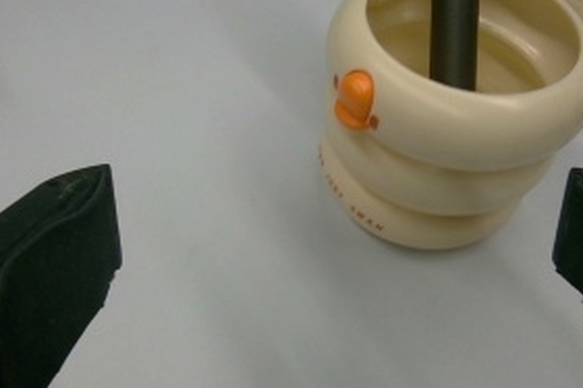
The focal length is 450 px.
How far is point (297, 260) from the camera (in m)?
0.213
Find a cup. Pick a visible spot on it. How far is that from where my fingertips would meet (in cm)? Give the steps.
Where the fingertips would meet: pixel (333, 179), depth ≈ 11.2 cm
Cup: pixel (449, 142), depth ≈ 14.9 cm
Forward = object depth - fingertip depth = 14.9 - 11.2 = 3.7 cm
Right of the fingertips ≈ 4.1 cm
Down from the fingertips ≈ -1.0 cm
Total distance = √(forward² + right² + down²) = √(3.7² + 4.1² + (-1.0)²) = 5.6 cm
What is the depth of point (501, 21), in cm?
19.9
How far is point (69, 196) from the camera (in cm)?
7.4
